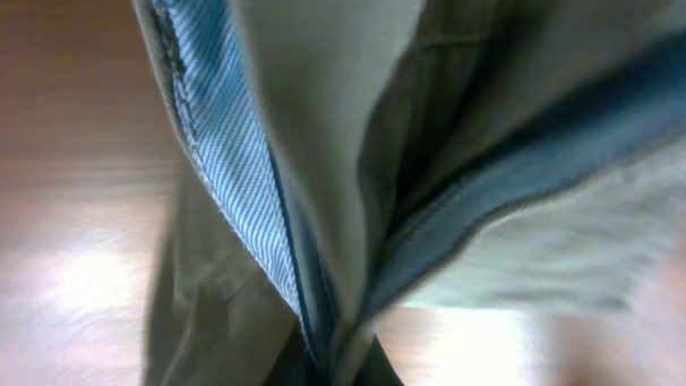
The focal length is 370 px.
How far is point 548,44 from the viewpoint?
237mm

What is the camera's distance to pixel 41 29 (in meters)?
0.217

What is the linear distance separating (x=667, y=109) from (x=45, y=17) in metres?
0.406

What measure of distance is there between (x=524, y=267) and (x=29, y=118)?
0.379 metres

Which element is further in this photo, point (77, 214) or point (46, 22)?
point (77, 214)

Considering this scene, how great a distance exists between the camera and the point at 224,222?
10.74 inches

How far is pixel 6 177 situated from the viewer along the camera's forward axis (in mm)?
252

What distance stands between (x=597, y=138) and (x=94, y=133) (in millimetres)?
349

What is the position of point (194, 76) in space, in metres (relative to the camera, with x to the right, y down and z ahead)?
(-0.090, -0.070, 0.220)

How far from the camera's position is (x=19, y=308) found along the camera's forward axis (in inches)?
11.66

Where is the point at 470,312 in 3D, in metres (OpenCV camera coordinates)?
(0.112, 0.105, 0.323)

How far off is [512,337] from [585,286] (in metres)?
0.078

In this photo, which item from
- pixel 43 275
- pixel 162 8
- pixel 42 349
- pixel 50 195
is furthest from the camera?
pixel 42 349

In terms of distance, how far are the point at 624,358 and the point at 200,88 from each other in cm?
44.3

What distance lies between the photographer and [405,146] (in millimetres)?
260

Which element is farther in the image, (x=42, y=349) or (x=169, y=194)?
(x=42, y=349)

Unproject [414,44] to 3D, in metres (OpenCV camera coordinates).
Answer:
(0.045, -0.094, 0.233)

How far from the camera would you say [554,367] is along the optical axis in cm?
35.6

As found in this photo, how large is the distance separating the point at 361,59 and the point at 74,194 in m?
0.224

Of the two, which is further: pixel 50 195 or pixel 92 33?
pixel 50 195

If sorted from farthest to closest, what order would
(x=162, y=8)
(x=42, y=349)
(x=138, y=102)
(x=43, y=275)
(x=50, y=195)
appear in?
(x=42, y=349) > (x=43, y=275) > (x=50, y=195) > (x=138, y=102) > (x=162, y=8)

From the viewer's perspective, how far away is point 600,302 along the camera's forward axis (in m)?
0.326

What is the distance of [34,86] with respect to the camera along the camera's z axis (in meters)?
0.229
